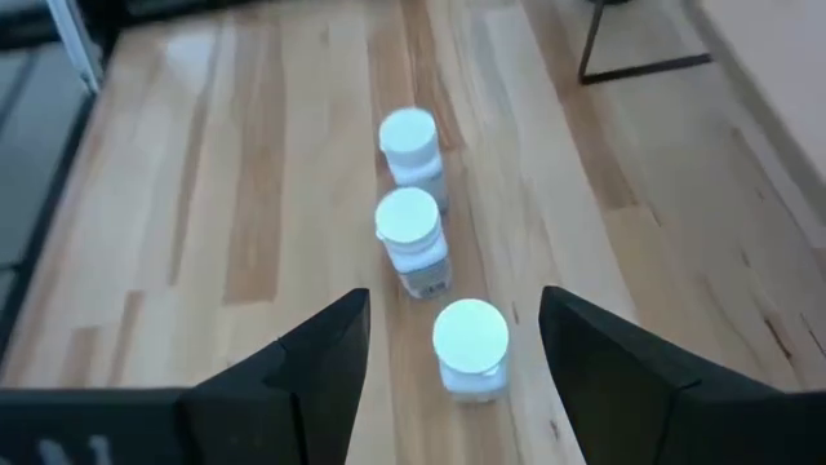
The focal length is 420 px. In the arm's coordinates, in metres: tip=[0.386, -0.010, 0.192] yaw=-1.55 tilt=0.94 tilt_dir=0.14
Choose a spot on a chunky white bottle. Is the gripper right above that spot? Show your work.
Chunky white bottle: pixel (471, 327)
Spot straight below the gripper: (480, 424)
Error right in the image ≈ 0.001 m
Error up in the image ≈ 0.034 m
Image right, in the arm's axes = (cos(yaw), sin(yaw)) = (cos(-1.55), sin(-1.55)) = (0.021, -1.000)
Image up, in the arm's axes = (-sin(yaw), cos(yaw)) = (1.000, 0.021)
Move = error right · image right + error up · image up = 0.001 · (0.021, -1.000) + 0.034 · (1.000, 0.021) = (0.034, 0.000) m
Goal = tip + move = (0.386, -0.010) + (0.034, 0.000) = (0.420, -0.010) m
Length of the move = √(0.034² + 0.000²) = 0.034 m
Lined up (within 0.02 m)? 0.034 ≥ 0.02, so no
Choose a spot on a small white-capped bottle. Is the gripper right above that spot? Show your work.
Small white-capped bottle: pixel (408, 220)
Spot straight below the gripper: (480, 424)
Error right in the image ≈ -0.033 m
Error up in the image ≈ 0.104 m
Image right, in the arm's axes = (cos(yaw), sin(yaw)) = (cos(-1.55), sin(-1.55)) = (0.021, -1.000)
Image up, in the arm's axes = (-sin(yaw), cos(yaw)) = (1.000, 0.021)
Move = error right · image right + error up · image up = -0.033 · (0.021, -1.000) + 0.104 · (1.000, 0.021) = (0.103, 0.035) m
Goal = tip + move = (0.386, -0.010) + (0.103, 0.035) = (0.489, 0.025) m
Length of the move = √(0.103² + 0.035²) = 0.109 m
Lined up (within 0.02 m)? 0.109 ≥ 0.02, so no
